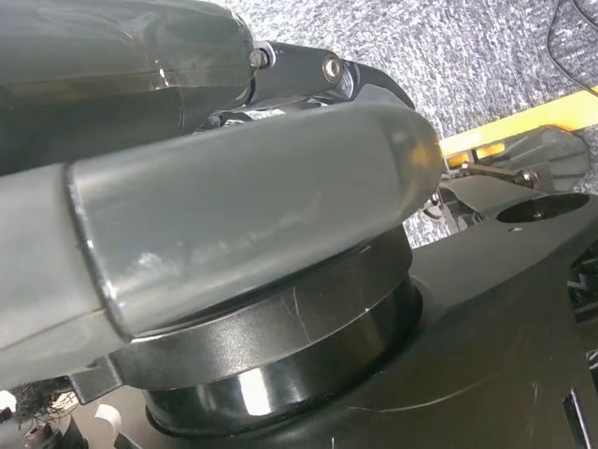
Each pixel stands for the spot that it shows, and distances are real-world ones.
Question: How far from point (401, 411) is point (594, 420)? Answer in a sentence.
Answer: The Euclidean distance from point (594, 420) to point (401, 411) measures 10.9 centimeters.

Question: How far off is point (594, 420) from whoever took this picture? Answer in a sentence.
Answer: The distance between the lens and point (594, 420) is 16.4 centimeters.

Question: Estimate the depth separation of point (568, 125) relative to point (253, 376). Answer in a sentence.
Answer: Behind point (253, 376), at a greater camera distance, sits point (568, 125), by 37.9 centimeters.

Question: Estimate depth: point (285, 407). Answer in a sentence.
Answer: As far as I can tell, point (285, 407) is 11.1 centimeters from the camera.

Question: I'd like the distance from the camera to point (485, 149). Answer in a sentence.
Answer: From the lens, point (485, 149) is about 54.9 centimeters away.

